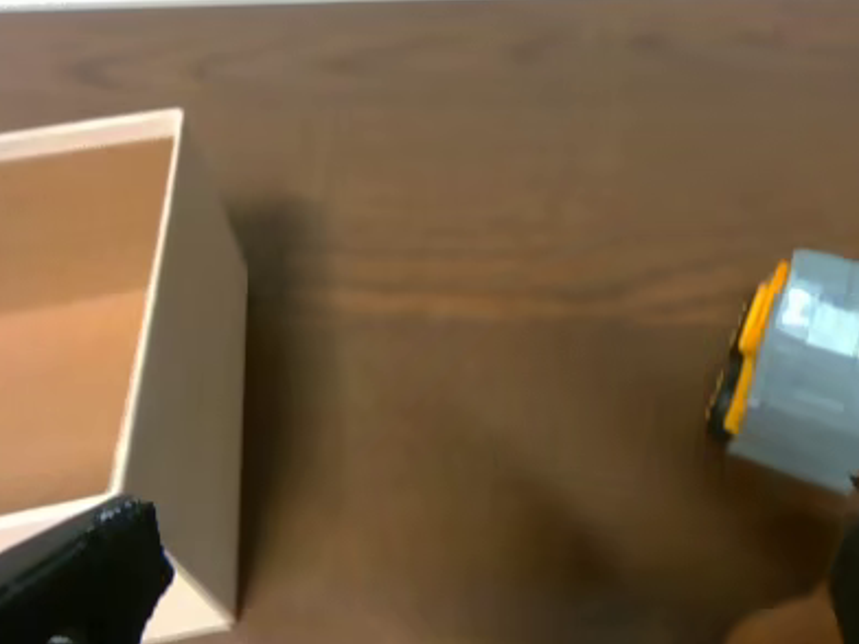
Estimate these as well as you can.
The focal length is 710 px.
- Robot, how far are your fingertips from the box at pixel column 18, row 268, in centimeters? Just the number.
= 33.9
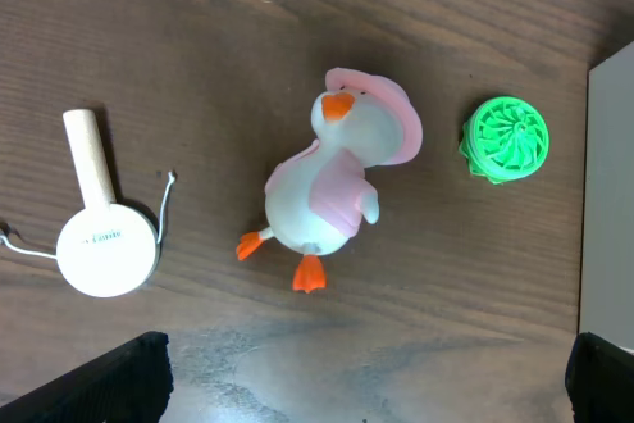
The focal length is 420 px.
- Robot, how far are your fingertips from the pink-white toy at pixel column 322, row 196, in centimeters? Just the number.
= 11.9
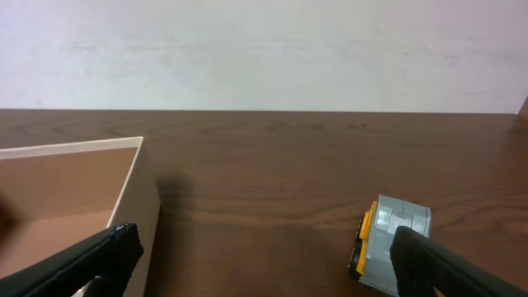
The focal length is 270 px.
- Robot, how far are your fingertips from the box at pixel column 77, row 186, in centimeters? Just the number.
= 30.4
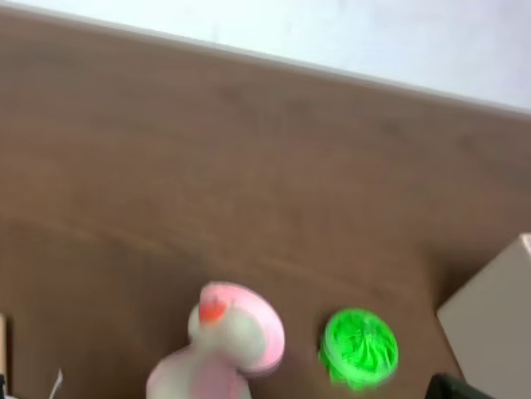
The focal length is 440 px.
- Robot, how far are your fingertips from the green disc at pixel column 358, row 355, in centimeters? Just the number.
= 22.7
